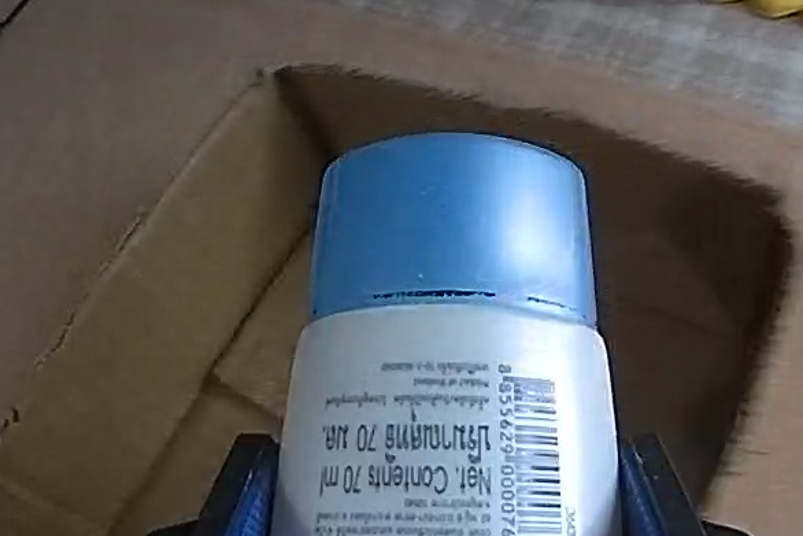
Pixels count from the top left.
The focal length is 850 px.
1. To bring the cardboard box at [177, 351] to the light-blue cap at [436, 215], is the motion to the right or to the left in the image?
Right.
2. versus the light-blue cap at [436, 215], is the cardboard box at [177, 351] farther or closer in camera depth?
Farther.
